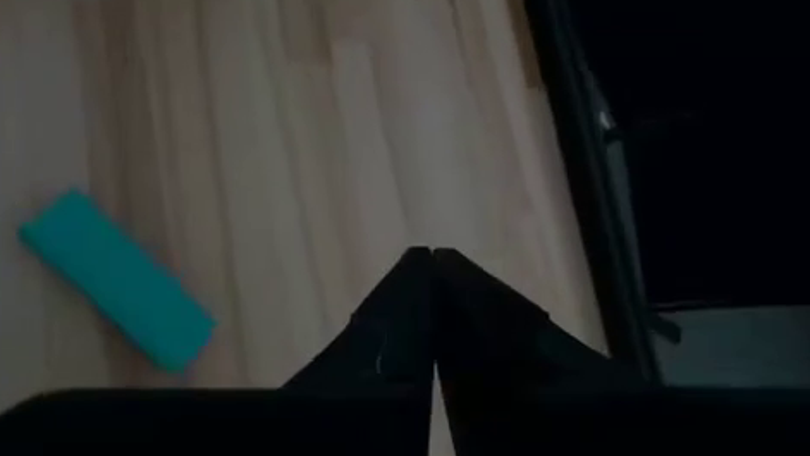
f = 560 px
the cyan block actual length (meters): 0.08
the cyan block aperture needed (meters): 0.03
